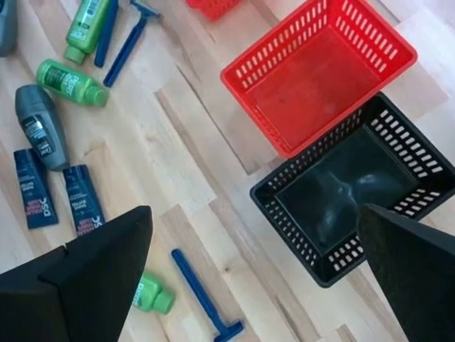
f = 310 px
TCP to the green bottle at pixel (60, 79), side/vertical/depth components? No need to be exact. Left 0.23m; up 0.03m; forward 0.31m
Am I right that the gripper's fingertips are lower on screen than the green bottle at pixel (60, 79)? Yes
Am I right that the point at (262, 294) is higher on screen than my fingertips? No
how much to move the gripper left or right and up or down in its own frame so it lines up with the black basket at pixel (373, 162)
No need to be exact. Right 0.14m; down 0.05m
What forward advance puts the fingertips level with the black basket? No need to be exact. 0.21m
